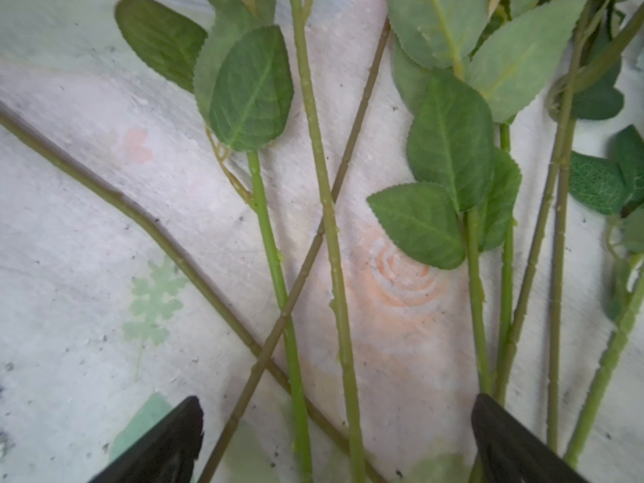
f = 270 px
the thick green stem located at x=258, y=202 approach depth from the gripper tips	5.2 cm
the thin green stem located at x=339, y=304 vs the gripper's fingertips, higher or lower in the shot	higher
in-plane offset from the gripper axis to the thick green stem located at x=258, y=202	3.5 cm to the left, 5.3 cm up
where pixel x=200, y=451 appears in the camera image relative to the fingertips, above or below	below
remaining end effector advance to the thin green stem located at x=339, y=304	3.4 cm
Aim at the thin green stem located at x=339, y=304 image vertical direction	up
